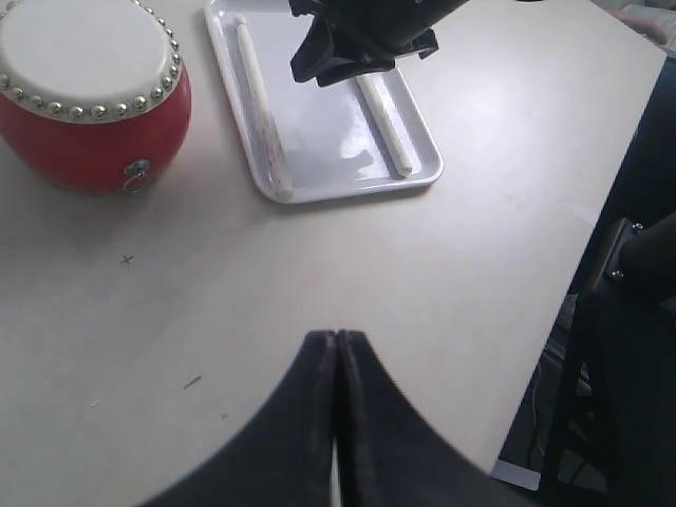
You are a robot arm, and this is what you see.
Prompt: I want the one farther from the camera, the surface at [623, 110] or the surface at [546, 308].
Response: The surface at [623, 110], it's more distant.

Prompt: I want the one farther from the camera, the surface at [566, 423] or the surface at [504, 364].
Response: The surface at [566, 423], it's more distant.

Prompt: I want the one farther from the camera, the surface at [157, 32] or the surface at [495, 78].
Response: The surface at [495, 78], it's more distant.

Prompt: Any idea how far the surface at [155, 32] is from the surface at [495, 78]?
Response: Close to 40.8 cm.

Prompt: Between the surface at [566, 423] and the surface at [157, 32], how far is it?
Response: Straight line: 52.1 cm.

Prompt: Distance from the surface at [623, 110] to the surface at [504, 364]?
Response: Around 40.9 cm, point to point.

